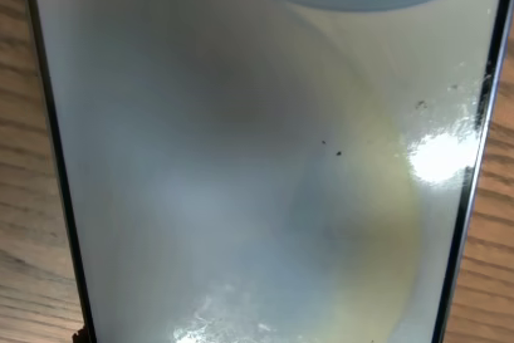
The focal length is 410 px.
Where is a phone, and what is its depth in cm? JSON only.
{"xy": [270, 119], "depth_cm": 6.9}
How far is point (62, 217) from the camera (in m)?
0.126
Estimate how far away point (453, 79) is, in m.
0.066
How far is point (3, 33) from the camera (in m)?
0.097
